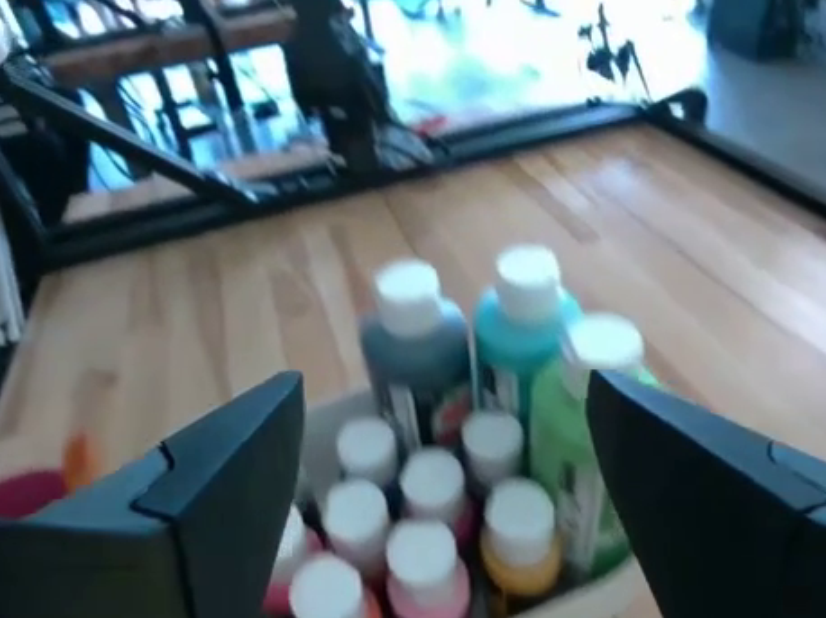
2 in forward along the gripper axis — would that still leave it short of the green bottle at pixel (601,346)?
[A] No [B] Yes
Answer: [B]
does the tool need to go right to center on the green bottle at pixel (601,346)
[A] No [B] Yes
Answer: [B]
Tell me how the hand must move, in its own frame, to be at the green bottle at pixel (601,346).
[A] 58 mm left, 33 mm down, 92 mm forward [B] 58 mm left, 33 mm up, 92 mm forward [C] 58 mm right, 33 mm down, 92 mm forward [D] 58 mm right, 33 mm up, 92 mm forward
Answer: [C]
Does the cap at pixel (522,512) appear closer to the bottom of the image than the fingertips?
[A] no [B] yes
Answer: [B]
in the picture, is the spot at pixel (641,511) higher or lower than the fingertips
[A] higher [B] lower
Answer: [B]
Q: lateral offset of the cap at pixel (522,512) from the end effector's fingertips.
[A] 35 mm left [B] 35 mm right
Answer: [B]
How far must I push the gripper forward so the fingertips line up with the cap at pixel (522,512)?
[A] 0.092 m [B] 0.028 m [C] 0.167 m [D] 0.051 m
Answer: [A]
